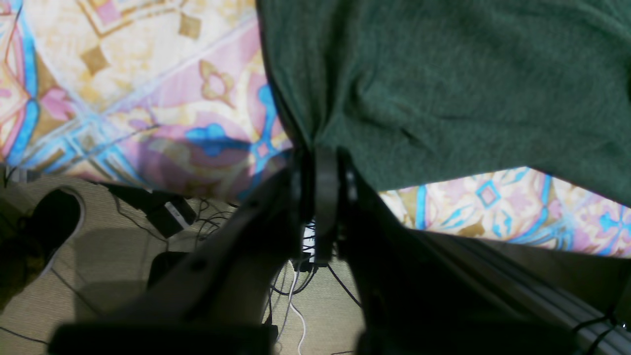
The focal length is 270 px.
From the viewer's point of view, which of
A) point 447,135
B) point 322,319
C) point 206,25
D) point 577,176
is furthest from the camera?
point 322,319

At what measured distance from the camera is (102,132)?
0.10 metres

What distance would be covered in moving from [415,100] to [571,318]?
23.7cm

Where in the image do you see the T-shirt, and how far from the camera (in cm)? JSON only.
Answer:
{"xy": [442, 89], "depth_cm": 11.8}

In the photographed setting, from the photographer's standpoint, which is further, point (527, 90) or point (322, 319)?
point (322, 319)

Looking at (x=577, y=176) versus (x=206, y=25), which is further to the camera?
(x=577, y=176)

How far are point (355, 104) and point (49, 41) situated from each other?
11.1 centimetres

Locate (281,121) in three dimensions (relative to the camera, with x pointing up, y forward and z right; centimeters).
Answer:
(2.5, 11.3, -1.6)

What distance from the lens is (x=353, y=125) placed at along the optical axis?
0.371ft

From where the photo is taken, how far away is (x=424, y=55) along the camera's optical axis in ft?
0.37

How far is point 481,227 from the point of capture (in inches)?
5.97

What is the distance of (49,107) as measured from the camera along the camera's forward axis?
0.10 metres

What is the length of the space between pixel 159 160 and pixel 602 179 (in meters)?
0.24

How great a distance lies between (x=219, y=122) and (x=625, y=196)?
247 mm

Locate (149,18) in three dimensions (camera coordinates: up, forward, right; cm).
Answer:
(5.8, 9.5, -6.1)

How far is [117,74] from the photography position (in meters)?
0.10

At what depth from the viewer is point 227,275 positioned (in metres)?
0.06

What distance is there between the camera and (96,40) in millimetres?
93
